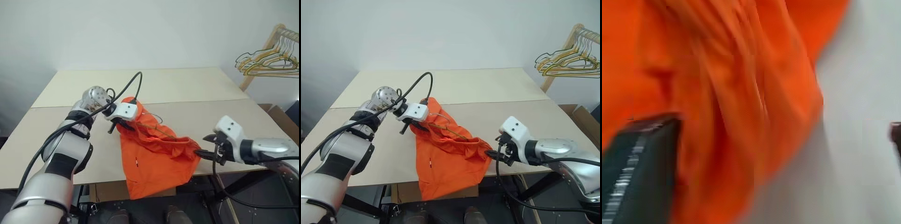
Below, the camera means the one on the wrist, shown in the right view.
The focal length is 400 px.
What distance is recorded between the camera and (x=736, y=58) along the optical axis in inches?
3.55

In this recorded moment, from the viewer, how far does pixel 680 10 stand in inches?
3.40

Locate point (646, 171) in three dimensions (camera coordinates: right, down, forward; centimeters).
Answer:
(-1.8, 1.0, 7.0)

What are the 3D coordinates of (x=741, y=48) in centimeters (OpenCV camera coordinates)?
(-0.2, -1.4, 8.9)

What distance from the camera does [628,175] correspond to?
6.7 centimetres

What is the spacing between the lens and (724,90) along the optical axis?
0.299 feet

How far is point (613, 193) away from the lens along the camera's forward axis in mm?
63

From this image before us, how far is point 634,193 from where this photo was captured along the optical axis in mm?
64

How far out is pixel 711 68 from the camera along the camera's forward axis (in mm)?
90

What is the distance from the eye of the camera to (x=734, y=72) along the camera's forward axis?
0.091 metres

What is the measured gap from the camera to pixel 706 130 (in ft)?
0.322
